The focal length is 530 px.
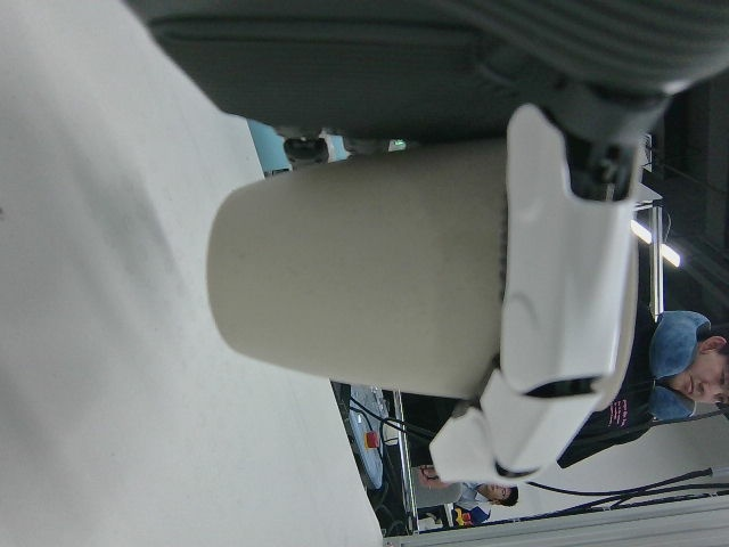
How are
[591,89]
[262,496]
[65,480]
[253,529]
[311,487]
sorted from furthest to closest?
[311,487]
[262,496]
[253,529]
[65,480]
[591,89]

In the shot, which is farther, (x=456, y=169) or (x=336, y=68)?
(x=456, y=169)

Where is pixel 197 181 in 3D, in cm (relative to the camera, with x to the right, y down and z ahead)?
(-11.3, -6.0, 35.2)

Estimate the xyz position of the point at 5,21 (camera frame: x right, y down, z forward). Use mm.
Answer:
(-143, -99, 207)

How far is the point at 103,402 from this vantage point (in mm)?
221

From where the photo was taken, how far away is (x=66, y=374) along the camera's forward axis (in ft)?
0.667

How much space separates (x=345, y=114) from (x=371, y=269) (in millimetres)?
33

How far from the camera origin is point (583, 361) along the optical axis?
83mm

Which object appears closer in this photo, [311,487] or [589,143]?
[589,143]

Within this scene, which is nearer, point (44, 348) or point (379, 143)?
point (379, 143)

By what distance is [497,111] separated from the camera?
0.296 feet

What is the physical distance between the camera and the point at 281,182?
136mm

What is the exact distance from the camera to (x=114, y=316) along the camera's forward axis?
0.784ft

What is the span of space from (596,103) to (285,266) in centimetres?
7.8

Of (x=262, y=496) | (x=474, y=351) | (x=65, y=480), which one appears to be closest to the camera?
(x=474, y=351)

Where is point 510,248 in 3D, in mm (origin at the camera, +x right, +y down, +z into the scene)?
(23, -4, 85)

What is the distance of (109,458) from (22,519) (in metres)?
0.047

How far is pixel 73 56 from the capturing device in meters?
0.246

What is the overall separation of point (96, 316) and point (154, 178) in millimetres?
101

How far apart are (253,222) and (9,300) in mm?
111

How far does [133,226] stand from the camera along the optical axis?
0.268 meters

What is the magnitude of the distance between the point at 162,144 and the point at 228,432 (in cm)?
18.0

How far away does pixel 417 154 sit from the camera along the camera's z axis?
11.7cm
